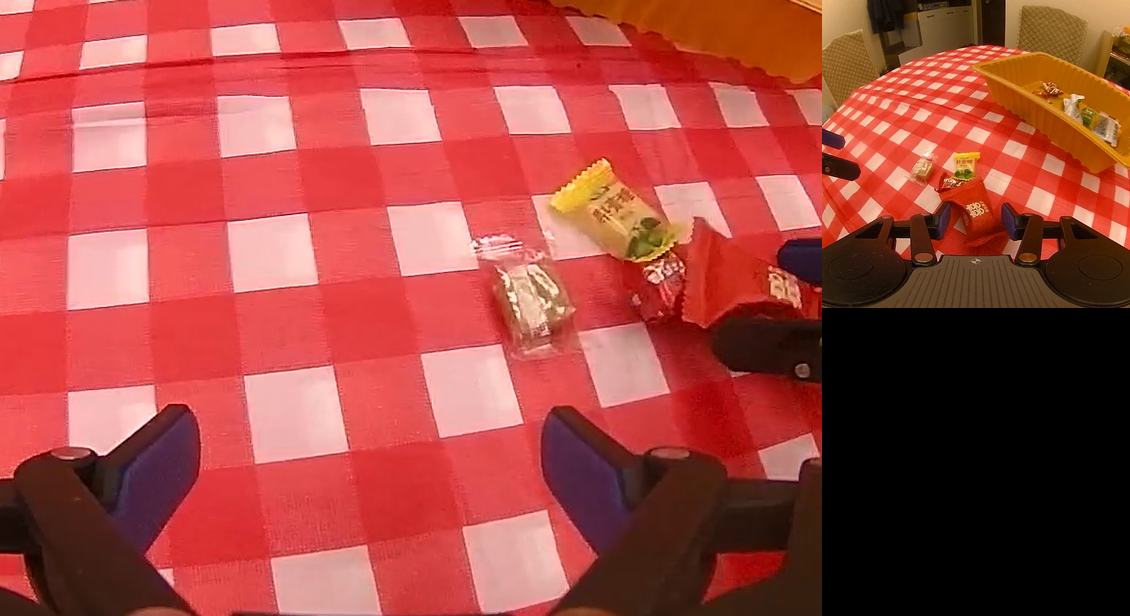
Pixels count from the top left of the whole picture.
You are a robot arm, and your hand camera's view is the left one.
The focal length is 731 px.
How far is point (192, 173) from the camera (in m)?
0.253
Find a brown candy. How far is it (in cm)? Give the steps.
Pixel: (530, 297)
Opposite edges: (496, 301), (557, 275)
Span in pixels = √((557 − 496)² + (301 − 275)²) = 66 px
Actual span ≈ 2.2 cm
Depth = focal length × actual span / span in pixels = 731 × 2.2 / 66 = 24.4 cm
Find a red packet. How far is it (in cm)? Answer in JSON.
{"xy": [736, 282], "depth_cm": 22.8}
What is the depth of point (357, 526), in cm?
19.4
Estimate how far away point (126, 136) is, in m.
0.258
